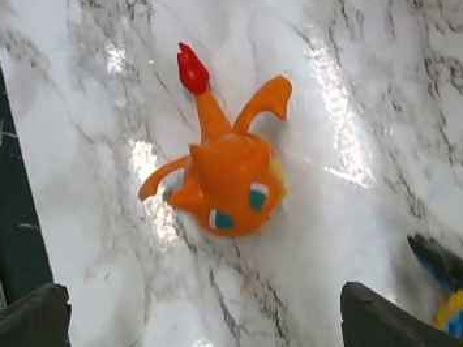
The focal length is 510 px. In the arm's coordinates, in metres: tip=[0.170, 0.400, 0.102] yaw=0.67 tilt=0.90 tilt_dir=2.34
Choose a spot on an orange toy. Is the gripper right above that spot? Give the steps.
Orange toy: pixel (232, 189)
Going straight down, the gripper lands at: (234, 275)
Gap right in the image ~ 0.007 m
Gap up in the image ~ 0.033 m
Image right, in the arm's axes = (cos(yaw), sin(yaw)) = (cos(0.67), sin(0.67)) = (0.784, 0.621)
Image up, in the arm's axes = (-sin(yaw), cos(yaw)) = (-0.621, 0.784)
Move = gap right * image right + gap up * image up = 0.007 * (0.784, 0.621) + 0.033 * (-0.621, 0.784) = (-0.015, 0.030) m
Target = tip + move = (0.170, 0.400) + (-0.015, 0.030) = (0.155, 0.430) m
Distance to move = sqrt((-0.015)**2 + 0.030**2) = 0.034 m
Lined up (within 0.02 m)? 0.034 >= 0.02, so no
